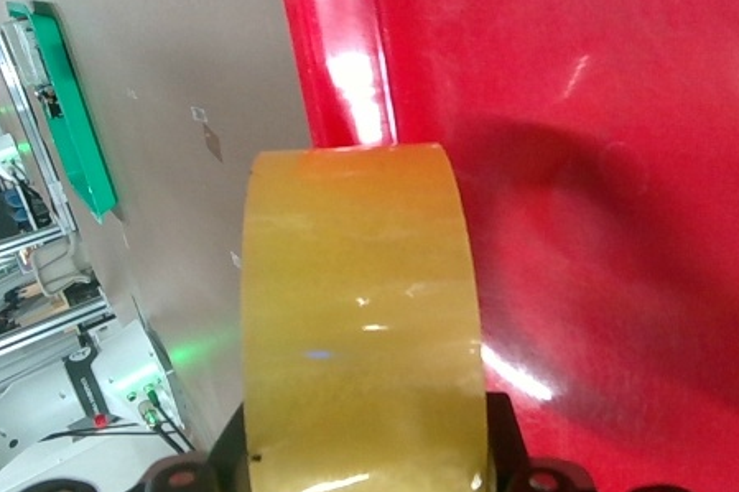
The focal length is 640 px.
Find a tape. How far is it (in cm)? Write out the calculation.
Pixel: (364, 356)
Opposite edges: (243, 365), (479, 343)
Span in the image = sqrt((479 - 243)^2 + (365 - 343)^2) = 237 px
True span: about 4.8 cm
Distance = focal length * true span / span in the image = 640 * 4.8 / 237 = 13.0 cm
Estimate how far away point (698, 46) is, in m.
0.146
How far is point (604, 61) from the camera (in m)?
0.169
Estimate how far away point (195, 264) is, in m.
0.678
